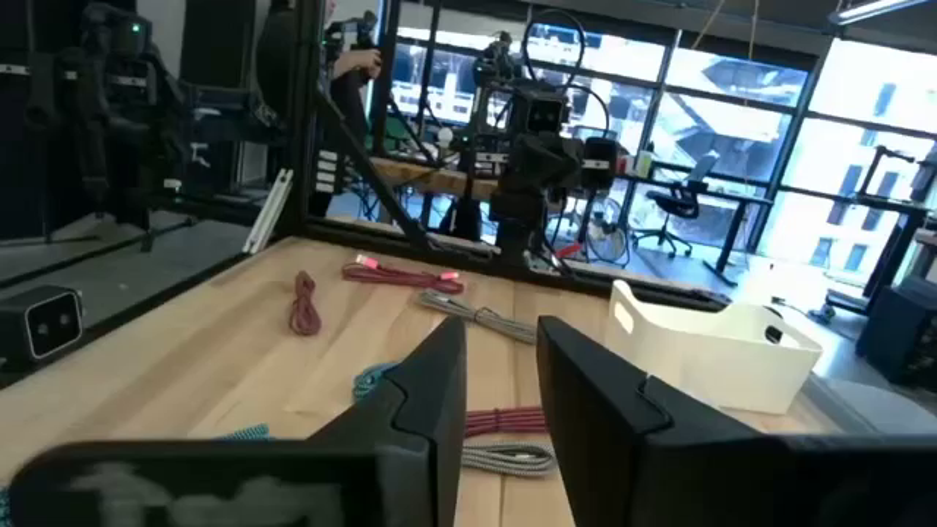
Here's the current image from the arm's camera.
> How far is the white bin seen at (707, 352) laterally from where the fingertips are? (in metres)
Close to 0.227 metres to the right.
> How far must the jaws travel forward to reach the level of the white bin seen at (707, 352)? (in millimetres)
311 millimetres ahead.
